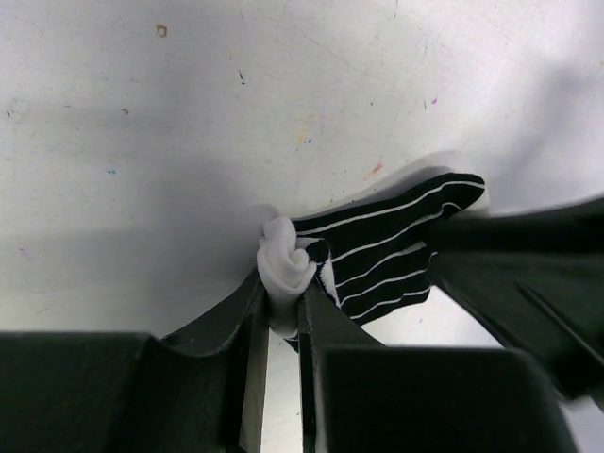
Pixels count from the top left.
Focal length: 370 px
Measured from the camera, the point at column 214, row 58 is 0.11 metres away.
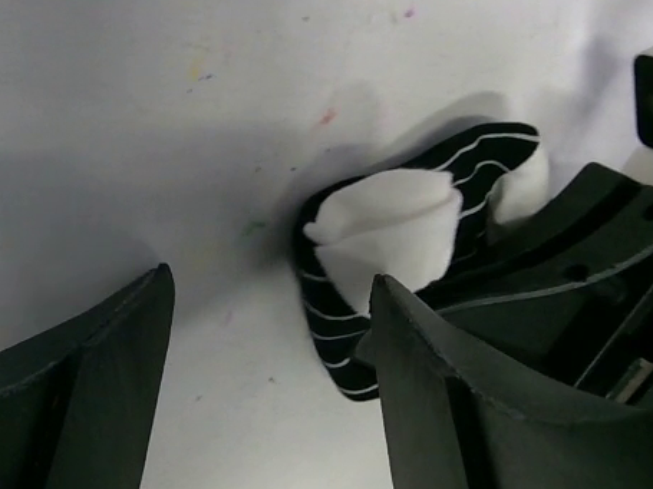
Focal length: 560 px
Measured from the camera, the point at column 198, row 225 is 0.15 metres away.
